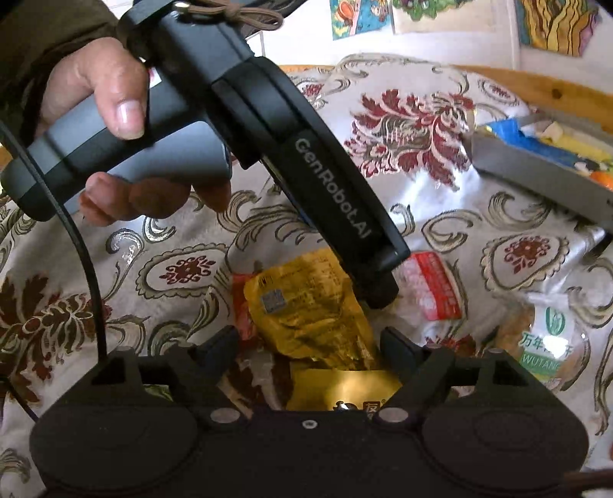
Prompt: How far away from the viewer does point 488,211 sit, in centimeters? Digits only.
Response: 22.6

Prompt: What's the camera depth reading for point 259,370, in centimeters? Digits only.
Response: 14.5

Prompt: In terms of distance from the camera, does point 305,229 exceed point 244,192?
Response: No

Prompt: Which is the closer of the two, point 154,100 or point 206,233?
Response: point 154,100

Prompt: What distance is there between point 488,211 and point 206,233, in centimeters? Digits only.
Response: 26.1

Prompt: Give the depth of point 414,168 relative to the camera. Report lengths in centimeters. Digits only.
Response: 24.4

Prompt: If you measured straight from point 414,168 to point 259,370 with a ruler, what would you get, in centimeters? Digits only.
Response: 21.6

